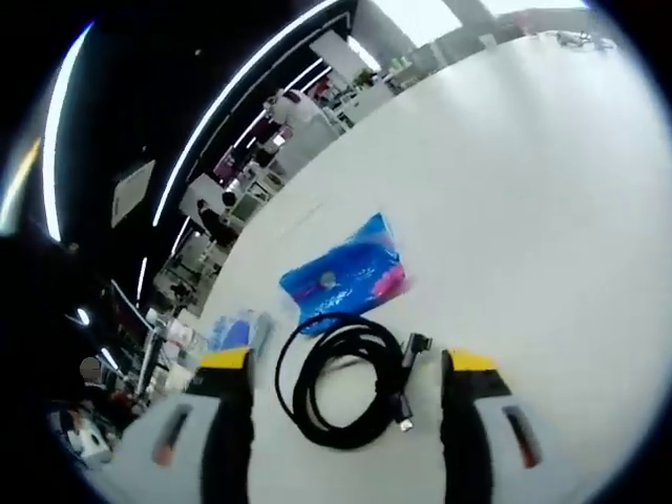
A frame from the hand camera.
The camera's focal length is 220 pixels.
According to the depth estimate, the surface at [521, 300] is 101 mm from the camera.
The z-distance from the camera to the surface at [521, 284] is 106 mm.
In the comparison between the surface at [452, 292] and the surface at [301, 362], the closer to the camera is the surface at [452, 292].
